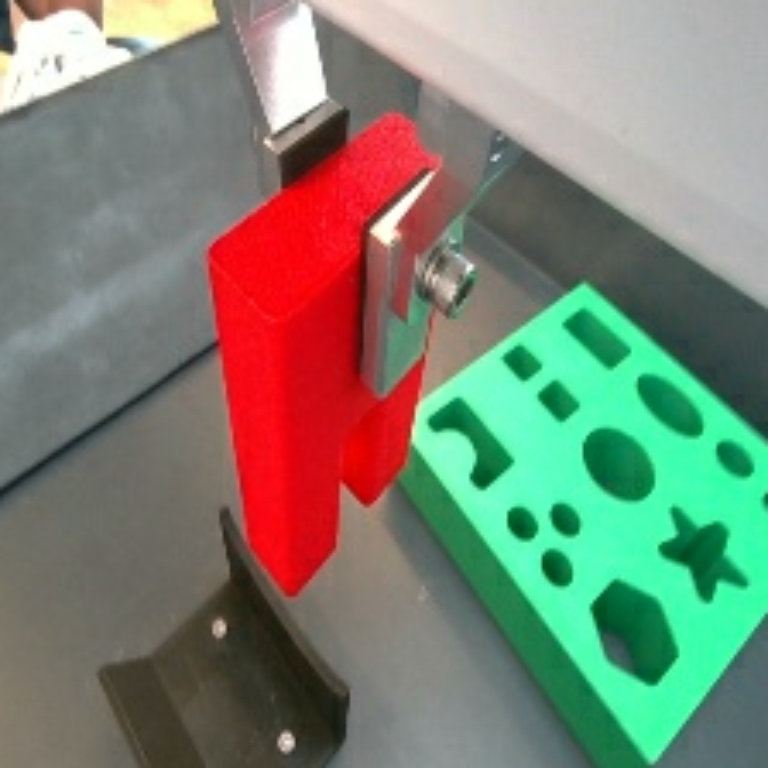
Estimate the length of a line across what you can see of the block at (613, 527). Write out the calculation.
Real span ~ 23.9 cm
Edge pixels: (492, 612), (754, 429)
Span in pixels = sqrt((754 - 492)**2 + (612 - 429)**2) = 320 px
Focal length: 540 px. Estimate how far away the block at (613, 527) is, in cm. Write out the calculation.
Depth = focal length * real span / span in pixels = 540 * 23.9 / 320 = 40.3 cm
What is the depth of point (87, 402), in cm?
46.5
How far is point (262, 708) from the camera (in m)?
0.354
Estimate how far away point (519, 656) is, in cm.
37.9
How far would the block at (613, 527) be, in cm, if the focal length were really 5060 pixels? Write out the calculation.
Depth = focal length * real span / span in pixels = 5060 * 23.9 / 320 = 377.9 cm
